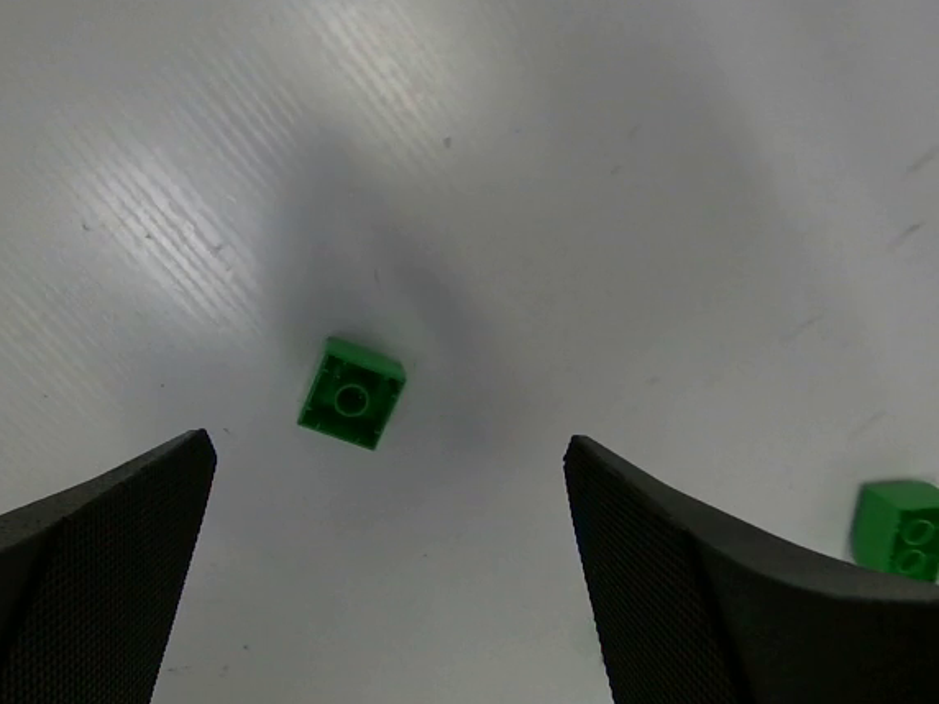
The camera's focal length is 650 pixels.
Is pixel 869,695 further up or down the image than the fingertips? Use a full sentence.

In the image, pixel 869,695 appears further down.

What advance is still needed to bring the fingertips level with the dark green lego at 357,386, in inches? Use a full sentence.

In the pointing direction, the distance still to close between the jaws and the dark green lego at 357,386 is 2.5 in.

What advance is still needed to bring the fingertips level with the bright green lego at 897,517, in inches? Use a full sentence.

In the pointing direction, the distance still to close between the jaws and the bright green lego at 897,517 is 1.9 in.

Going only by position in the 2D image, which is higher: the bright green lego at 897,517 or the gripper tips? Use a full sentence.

The gripper tips are higher in the 2D image.

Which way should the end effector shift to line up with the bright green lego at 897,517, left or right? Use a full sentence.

The bright green lego at 897,517 lies to the gripper's right.

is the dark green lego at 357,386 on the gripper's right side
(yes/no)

No

